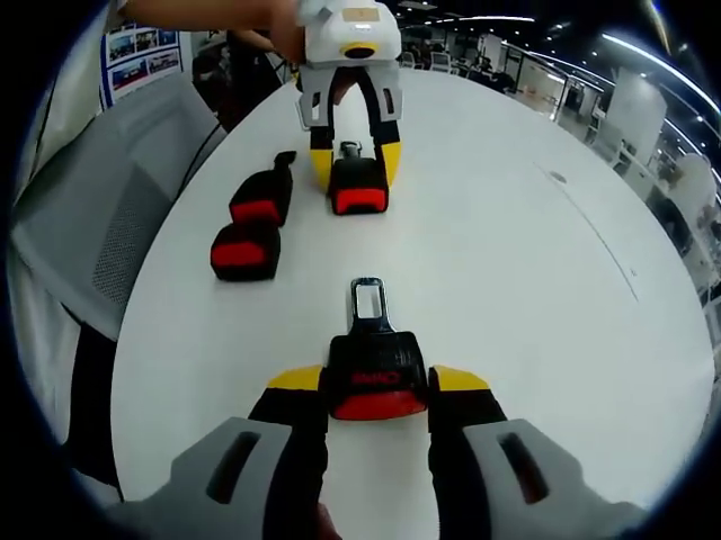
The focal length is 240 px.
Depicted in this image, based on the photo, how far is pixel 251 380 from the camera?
12.6 cm

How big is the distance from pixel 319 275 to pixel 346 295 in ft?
0.090

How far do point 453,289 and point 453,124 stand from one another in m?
0.384

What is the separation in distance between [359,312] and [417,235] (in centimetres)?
9.6

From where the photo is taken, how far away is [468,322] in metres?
0.157

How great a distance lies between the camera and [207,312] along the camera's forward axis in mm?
152

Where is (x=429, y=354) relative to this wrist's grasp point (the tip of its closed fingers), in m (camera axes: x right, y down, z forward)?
(0.036, -0.007, 0.016)

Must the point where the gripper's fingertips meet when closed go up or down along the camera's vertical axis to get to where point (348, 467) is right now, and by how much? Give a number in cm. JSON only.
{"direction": "down", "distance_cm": 4.7}

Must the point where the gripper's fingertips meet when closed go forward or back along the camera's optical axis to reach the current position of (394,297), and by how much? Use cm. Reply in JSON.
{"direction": "forward", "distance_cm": 4.3}

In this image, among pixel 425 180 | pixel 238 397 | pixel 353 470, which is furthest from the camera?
pixel 425 180

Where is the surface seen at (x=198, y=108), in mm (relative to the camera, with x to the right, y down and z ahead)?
(-321, -307, 290)

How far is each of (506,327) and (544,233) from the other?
0.156 metres

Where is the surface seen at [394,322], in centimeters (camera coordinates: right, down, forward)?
(1.8, 3.5, 15.6)

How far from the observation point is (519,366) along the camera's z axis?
134 millimetres

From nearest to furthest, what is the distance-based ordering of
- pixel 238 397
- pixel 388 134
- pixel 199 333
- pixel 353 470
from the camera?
1. pixel 353 470
2. pixel 238 397
3. pixel 199 333
4. pixel 388 134

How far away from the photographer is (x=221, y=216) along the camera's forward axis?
0.220m

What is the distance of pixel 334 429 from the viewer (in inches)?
4.40

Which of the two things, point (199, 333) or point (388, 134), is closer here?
point (199, 333)

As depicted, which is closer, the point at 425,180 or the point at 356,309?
the point at 356,309

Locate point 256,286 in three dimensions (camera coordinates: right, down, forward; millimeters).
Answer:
(-85, 13, 169)

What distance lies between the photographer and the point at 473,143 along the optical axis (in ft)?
1.115

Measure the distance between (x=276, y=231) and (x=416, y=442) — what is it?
17.5 cm

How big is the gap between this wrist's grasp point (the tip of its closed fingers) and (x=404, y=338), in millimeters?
29

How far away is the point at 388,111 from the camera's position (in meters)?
0.194

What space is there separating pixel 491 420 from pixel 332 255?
15.9cm

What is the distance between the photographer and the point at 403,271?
183 millimetres
